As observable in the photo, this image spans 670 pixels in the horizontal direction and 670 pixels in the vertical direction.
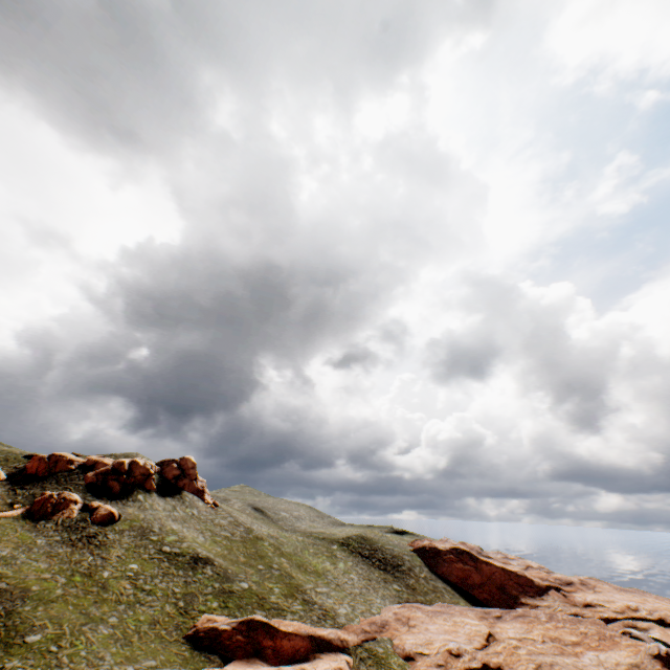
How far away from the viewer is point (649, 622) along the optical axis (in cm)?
4912

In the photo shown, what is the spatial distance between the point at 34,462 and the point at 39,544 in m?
25.2

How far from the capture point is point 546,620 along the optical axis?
49.5m

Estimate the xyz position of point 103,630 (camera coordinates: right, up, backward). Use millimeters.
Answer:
(-22280, -28416, -32188)

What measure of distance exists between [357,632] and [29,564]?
1543 inches

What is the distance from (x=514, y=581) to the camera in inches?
2574

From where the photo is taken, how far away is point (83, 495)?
5506 centimetres

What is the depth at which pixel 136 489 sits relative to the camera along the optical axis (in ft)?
195

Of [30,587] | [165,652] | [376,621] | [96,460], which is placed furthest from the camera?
[96,460]

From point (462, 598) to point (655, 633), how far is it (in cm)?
2639

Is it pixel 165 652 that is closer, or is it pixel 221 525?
pixel 165 652

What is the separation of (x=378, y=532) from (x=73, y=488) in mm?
62397

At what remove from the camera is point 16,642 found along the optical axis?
28.4 metres

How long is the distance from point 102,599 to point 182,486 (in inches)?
1307

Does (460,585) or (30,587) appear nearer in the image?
(30,587)

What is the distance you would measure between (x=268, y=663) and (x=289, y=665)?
7.08 feet

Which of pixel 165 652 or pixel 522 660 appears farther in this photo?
pixel 522 660

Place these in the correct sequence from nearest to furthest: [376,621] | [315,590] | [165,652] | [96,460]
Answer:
1. [165,652]
2. [376,621]
3. [315,590]
4. [96,460]

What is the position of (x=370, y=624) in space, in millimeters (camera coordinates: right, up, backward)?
(4593, -37911, -43875)

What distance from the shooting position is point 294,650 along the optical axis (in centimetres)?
3550

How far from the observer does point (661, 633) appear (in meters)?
45.8

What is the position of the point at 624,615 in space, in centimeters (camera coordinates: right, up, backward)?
(4782, -4626, -5534)

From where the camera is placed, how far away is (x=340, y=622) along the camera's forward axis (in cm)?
4350
